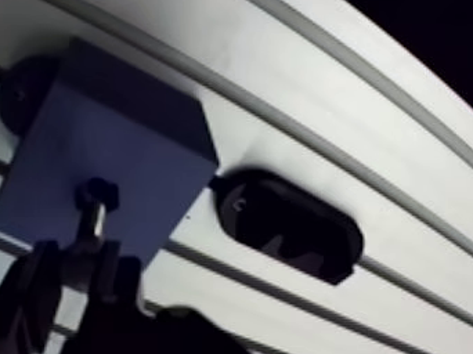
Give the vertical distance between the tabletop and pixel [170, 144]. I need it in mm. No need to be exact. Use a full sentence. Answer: Measured up from the tabletop, pixel [170, 144] is at 70 mm.
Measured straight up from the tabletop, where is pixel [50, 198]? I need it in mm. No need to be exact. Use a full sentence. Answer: Relative to the tabletop, the height of pixel [50, 198] is 70 mm.
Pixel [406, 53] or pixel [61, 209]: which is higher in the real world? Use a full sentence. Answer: The one that's higher is pixel [61, 209].
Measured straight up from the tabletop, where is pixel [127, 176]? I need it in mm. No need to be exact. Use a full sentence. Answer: Measured up from the tabletop, pixel [127, 176] is at 70 mm.
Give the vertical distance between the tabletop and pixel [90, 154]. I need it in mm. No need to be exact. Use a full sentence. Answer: Relative to the tabletop, the height of pixel [90, 154] is 70 mm.
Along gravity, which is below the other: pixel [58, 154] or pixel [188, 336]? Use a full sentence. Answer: The one that's lower is pixel [58, 154].
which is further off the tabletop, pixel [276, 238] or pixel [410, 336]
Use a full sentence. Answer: The one that's higher is pixel [276, 238].
